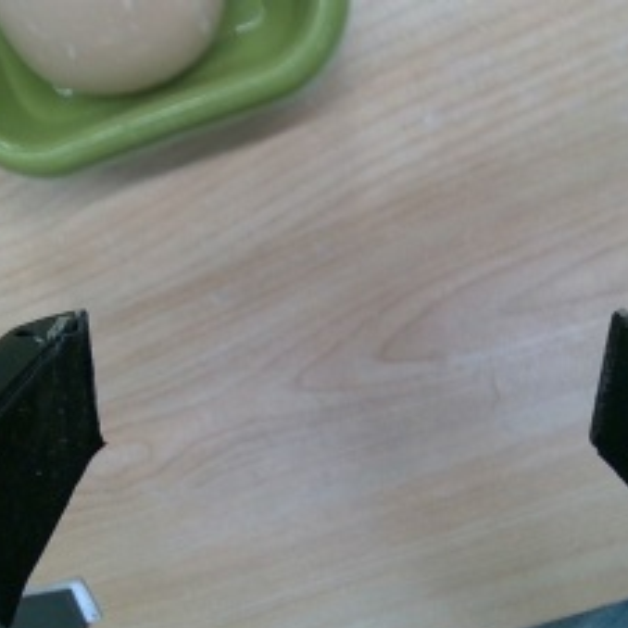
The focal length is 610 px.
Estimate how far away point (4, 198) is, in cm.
17.6
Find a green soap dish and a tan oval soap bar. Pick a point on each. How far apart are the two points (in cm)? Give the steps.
Green soap dish: at (40, 131), depth ≈ 14.0 cm
Tan oval soap bar: at (104, 48), depth ≈ 13.3 cm
Gap across the image ≈ 2.3 cm
Depth gap = 14.0 − 13.3 = 0.7 cm
Straight-line distance = √(gap across the image² + depth gap²) = √(2.3² + 0.7²) = 2.4 cm
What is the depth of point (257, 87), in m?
0.130
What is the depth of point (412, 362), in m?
0.191
